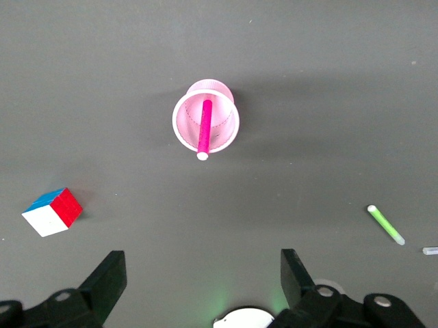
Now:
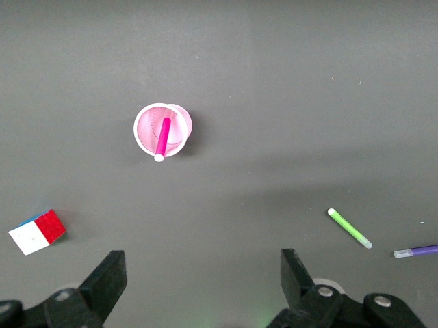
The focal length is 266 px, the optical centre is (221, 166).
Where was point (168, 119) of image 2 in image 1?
[209, 104]
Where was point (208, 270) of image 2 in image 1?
[232, 255]
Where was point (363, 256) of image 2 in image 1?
[393, 252]
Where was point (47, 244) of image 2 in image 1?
[65, 228]
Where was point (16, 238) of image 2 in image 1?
[30, 220]
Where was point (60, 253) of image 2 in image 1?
[77, 231]
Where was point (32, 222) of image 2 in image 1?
[48, 206]
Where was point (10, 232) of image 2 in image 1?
[24, 214]
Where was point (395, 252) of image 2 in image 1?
[425, 249]
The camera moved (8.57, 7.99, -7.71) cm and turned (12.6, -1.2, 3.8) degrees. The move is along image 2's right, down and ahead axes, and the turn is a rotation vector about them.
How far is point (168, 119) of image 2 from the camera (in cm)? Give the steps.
Same point in image 1: (209, 104)
Lens distortion: small
Without the rotation = (209, 104) rotated by (-12.6, 1.2, -3.8) degrees = (213, 164)
Disparity in x = 213 - 168 = 45 px
Pixels from centre = 213 - 221 = -8 px
Depth = (focal length * move right - pixels from centre * move ahead) / disparity = (266 * 8.57 - (-8) * (-7.71)) / 45 = (2279.62 - 61.68) / 45 = 2217.94 / 45 = 49.3 cm
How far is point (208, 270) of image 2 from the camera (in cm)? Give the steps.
Same point in image 1: (232, 255)
Lens distortion: small
Without the rotation = (232, 255) rotated by (-12.6, 1.2, -3.8) degrees = (248, 325)
Disparity in y = 325 - 270 = 55 px
Pixels from centre = 325 - 166 = 159 px
Depth = (focal length * move down - pixels from centre * move ahead) / disparity = (266 * 7.99 - 159 * (-7.71)) / 55 = (2125.34 - (-1225.89)) / 55 = 3351.23 / 55 = 60.9 cm
